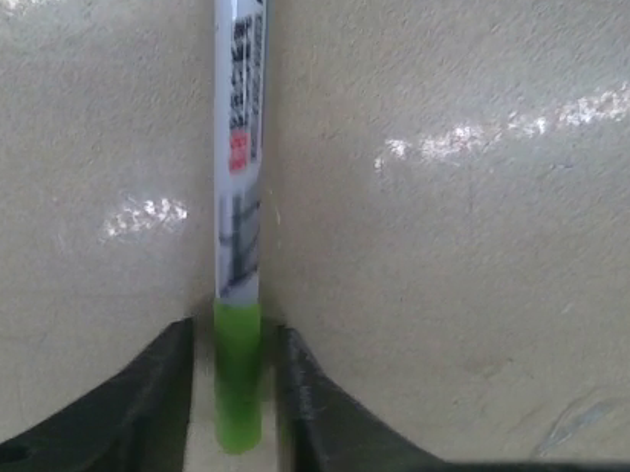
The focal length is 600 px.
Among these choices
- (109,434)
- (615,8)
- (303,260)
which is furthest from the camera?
(303,260)

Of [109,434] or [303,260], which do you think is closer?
[109,434]

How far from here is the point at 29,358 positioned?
15.6 cm

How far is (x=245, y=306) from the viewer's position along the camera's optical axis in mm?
137

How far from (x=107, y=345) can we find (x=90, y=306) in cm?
1.2

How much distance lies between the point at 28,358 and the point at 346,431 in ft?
0.360

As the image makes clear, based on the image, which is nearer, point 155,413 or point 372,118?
point 155,413

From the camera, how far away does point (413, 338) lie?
0.505 ft

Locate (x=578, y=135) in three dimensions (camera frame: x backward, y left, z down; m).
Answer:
(-0.134, -0.057, -0.022)

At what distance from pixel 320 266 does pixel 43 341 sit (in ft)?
0.253

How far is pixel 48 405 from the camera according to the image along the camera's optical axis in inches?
6.40

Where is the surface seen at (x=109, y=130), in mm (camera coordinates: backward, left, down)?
(-133, 47, -24)

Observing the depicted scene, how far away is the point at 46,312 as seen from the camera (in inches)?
5.94

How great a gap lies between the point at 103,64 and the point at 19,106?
0.023 m

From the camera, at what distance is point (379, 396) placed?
6.33 inches

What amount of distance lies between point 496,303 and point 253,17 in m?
0.089

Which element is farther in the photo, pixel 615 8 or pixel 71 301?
pixel 71 301

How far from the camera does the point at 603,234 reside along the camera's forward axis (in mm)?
143

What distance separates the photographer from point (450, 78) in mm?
129

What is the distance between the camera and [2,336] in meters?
0.154

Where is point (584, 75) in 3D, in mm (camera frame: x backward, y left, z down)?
(-129, -56, -34)

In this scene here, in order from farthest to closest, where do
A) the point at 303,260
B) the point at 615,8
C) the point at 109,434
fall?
the point at 303,260 → the point at 615,8 → the point at 109,434

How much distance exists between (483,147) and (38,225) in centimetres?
10.7
